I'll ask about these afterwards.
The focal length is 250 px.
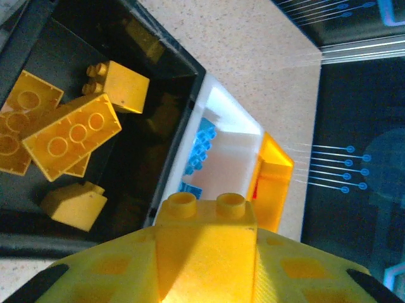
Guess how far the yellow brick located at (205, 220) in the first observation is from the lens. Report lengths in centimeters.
7.6 centimetres
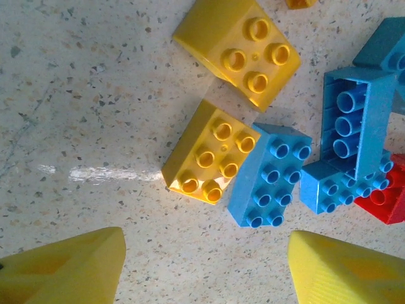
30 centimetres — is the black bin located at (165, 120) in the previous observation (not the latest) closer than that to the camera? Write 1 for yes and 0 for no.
1
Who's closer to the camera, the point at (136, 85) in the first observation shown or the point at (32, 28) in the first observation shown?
the point at (32, 28) in the first observation shown
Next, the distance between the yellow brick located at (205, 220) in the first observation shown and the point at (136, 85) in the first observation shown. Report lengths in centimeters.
16.2 centimetres
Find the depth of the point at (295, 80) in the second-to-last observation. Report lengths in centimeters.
54.4 centimetres
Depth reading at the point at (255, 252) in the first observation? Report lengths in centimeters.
7.8 centimetres
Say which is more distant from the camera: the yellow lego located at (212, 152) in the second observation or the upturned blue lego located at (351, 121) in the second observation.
the upturned blue lego
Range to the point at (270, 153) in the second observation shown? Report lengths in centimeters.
13.8 centimetres
